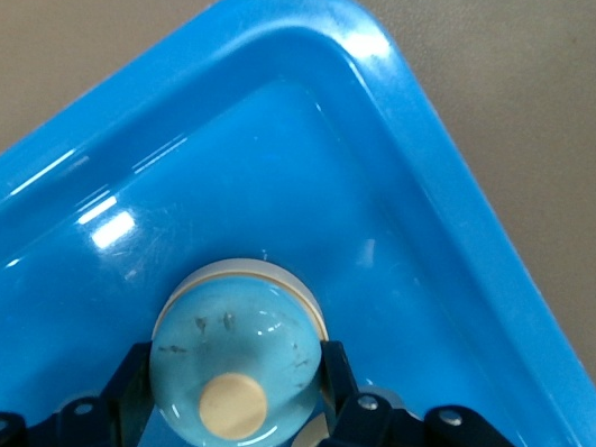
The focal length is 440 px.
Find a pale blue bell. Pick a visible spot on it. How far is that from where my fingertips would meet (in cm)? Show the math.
Where the fingertips would meet: pixel (236, 361), depth: about 16.4 cm
Pale blue bell: pixel (232, 364), depth: about 13.0 cm
Forward = object depth - fingertip depth = 13.0 - 16.4 = -3.4 cm
Right of the fingertips: about 0.1 cm
Down from the fingertips: about -1.1 cm
Distance = sqrt(forward^2 + right^2 + down^2) = sqrt((-3.4)^2 + 0.1^2 + (-1.1)^2) = 3.6 cm
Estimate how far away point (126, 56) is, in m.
0.16
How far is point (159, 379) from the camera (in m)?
0.14
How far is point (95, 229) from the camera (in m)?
0.16
